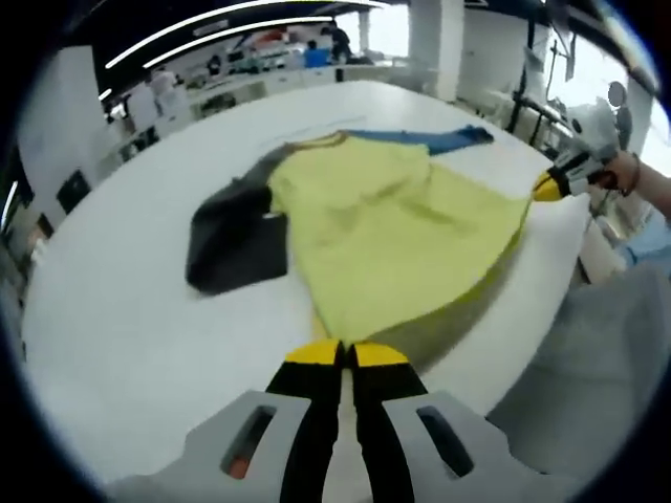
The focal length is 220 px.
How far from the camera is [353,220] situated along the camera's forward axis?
0.839ft

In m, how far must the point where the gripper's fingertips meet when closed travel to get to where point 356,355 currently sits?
0.032

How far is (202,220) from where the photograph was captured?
0.797ft

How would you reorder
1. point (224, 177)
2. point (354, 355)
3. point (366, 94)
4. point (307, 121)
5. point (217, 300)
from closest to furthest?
point (354, 355) → point (217, 300) → point (224, 177) → point (307, 121) → point (366, 94)

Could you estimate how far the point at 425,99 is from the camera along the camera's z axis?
695 millimetres

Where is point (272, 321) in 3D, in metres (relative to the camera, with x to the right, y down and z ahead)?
(-0.065, 0.066, 0.188)

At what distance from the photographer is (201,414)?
125 millimetres

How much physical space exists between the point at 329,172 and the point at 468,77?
4.857m

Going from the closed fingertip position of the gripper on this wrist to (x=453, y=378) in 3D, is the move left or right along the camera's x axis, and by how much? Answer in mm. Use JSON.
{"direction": "right", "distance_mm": 94}

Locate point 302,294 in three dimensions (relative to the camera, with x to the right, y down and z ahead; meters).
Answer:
(-0.039, 0.044, 0.204)

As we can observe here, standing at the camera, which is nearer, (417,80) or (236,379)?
(236,379)

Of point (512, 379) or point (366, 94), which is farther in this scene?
point (366, 94)

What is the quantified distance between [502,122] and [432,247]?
2.282 metres

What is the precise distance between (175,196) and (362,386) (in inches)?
17.36

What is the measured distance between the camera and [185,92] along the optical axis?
4.194 ft

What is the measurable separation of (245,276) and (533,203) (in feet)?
1.513

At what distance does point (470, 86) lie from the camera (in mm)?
3024

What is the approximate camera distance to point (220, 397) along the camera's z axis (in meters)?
0.139

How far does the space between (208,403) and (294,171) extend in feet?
1.063

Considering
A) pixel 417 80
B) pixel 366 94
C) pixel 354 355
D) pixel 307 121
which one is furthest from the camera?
pixel 417 80

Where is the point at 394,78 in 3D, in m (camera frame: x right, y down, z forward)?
(0.635, -2.127, 2.145)

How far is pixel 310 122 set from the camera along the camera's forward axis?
0.495 meters

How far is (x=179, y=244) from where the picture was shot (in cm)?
25.0

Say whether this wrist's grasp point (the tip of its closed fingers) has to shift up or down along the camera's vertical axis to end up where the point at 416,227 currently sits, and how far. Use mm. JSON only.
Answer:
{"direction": "up", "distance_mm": 73}

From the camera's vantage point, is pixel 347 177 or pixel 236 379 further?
pixel 347 177

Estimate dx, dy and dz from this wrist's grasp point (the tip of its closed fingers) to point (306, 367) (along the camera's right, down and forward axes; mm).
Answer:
(-13, -1, -42)

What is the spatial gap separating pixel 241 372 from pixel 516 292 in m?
0.288
